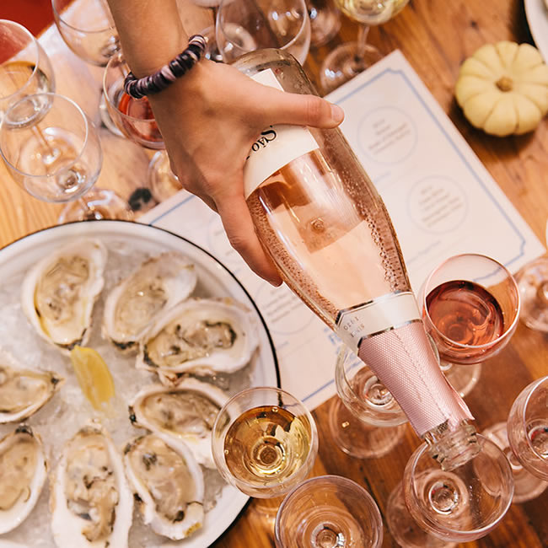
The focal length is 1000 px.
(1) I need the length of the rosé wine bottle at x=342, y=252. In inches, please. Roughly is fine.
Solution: about 12 inches
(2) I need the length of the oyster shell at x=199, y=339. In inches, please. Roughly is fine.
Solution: about 4 inches
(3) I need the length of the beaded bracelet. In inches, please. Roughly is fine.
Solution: about 2 inches
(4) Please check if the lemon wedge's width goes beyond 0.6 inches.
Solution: yes
